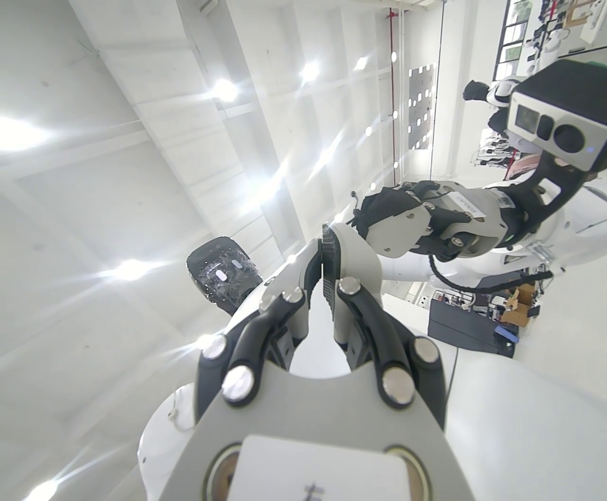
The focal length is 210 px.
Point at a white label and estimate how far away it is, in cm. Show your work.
Pixel: (272, 468)
Edge pixels: (236, 468), (406, 468)
Span in the image = 406 - 236 = 170 px
True span ≈ 3.6 cm
Depth = focal length · true span / span in the image = 210 · 3.6 / 170 = 4.4 cm
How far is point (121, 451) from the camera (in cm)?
320.1
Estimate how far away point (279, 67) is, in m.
3.610
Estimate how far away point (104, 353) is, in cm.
291.5
